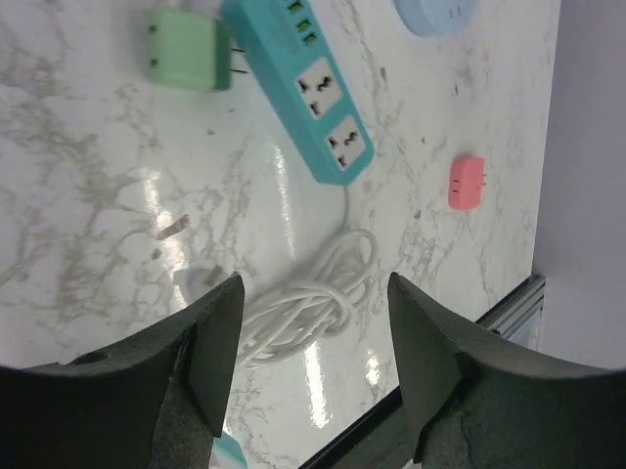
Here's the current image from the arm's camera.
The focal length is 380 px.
**What is the projected distance from the fingertips to the green two-prong plug along the approach direction?
1. 2.8 in
2. 5.7 in
3. 11.6 in**
2.

**What's the distance to the teal power strip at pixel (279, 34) from the camera position?
1. 6.4 in
2. 9.9 in**
2.

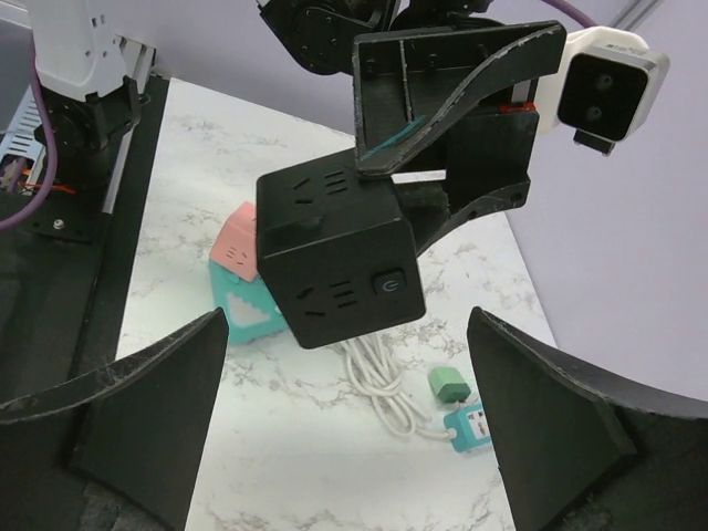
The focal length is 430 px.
**What is the projected distance from the fingertips to the black cube socket at pixel (335, 246) along the approach direction?
1. 1.0 in
2. 0.3 in
3. 0.5 in
4. 1.9 in**
1.

**What's the distance to the pink plug from the camera position?
1. 67.9 in
2. 44.5 in
3. 29.2 in
4. 19.2 in**
4.

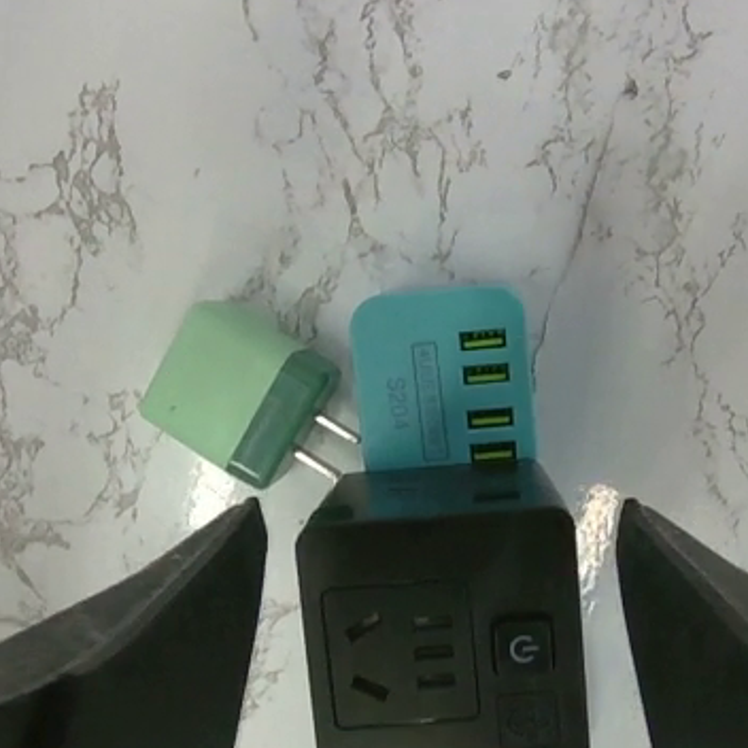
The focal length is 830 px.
**What is the projected distance from the fingertips to the black cube socket adapter at pixel (438, 574) along the approach direction?**
0.2 in.

**What's the distance to the green plug adapter at pixel (234, 389) from the camera position?
1. 4.4 in
2. 2.1 in
3. 19.3 in
4. 9.3 in**
4.

